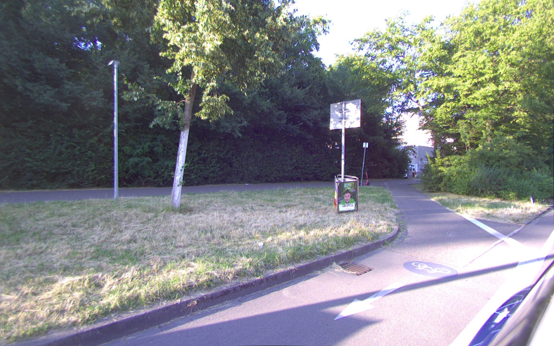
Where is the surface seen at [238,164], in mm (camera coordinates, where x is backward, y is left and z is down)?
(-18641, 2256, -310)

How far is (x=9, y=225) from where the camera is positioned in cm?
520

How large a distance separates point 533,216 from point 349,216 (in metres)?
6.21

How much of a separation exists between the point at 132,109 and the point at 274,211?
1203cm

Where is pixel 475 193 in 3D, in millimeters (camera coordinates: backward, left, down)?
(-14172, -9985, 1118)

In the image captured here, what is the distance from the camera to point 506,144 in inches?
603

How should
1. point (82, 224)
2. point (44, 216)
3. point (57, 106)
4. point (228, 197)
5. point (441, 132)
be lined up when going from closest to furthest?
point (82, 224), point (44, 216), point (228, 197), point (57, 106), point (441, 132)

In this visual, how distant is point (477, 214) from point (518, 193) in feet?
18.9

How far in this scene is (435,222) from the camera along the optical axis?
25.6 ft

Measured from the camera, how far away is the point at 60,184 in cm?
1285

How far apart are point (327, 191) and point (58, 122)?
12405 millimetres

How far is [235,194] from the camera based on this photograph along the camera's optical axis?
38.5ft

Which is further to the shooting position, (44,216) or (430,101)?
(430,101)

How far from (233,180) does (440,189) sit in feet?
40.9

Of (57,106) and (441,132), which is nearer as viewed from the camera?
(57,106)

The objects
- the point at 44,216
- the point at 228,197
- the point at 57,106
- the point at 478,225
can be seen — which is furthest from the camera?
the point at 57,106

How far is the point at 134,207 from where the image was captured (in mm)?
7551

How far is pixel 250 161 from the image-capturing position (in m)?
19.0

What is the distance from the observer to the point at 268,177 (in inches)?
801

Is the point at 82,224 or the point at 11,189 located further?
the point at 11,189

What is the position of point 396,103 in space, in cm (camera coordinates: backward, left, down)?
(-2123, -910, -472)

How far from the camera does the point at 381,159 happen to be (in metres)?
31.3

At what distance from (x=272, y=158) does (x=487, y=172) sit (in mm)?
12269
